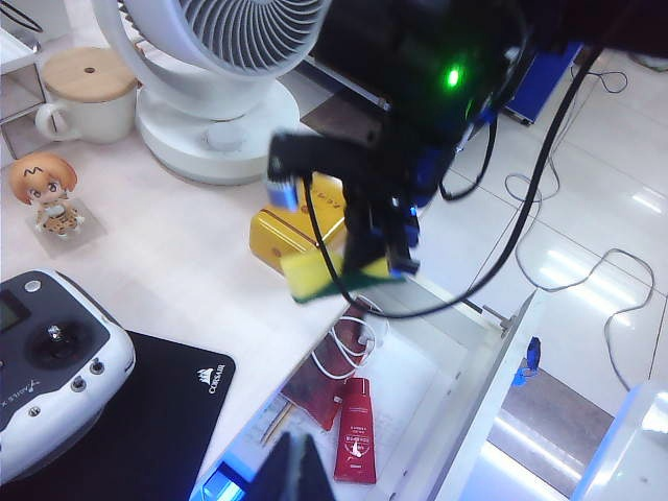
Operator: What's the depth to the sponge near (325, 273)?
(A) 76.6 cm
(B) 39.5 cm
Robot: B
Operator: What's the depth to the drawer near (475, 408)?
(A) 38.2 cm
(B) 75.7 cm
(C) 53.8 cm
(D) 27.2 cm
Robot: C
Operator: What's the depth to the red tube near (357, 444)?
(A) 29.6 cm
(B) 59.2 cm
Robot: B
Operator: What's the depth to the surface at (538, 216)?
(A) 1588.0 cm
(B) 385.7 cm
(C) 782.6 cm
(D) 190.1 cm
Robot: D
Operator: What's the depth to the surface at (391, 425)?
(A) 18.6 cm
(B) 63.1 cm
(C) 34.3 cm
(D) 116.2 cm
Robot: B
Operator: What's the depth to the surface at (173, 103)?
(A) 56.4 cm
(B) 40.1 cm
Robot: A
